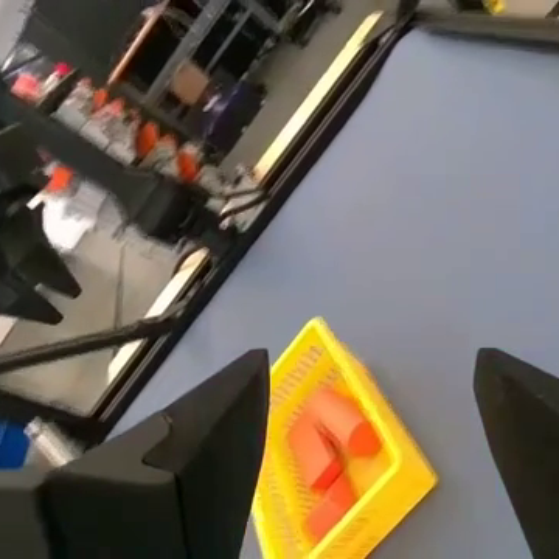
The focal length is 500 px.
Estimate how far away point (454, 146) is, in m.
0.454
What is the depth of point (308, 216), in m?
0.608
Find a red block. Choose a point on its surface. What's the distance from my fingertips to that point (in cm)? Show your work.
Where the fingertips would meet: pixel (371, 368), depth ≈ 10.9 cm
Red block: pixel (315, 457), depth ≈ 36.6 cm
Ahead = object depth − fingertip depth = 36.6 − 10.9 = 25.7 cm
Right of the fingertips ≈ -1.6 cm
Down from the fingertips ≈ 10.8 cm
Distance = √(ahead² + right² + down²) = √(25.7² + (-1.6)² + 10.8²) = 27.9 cm
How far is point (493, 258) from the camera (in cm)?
35.8
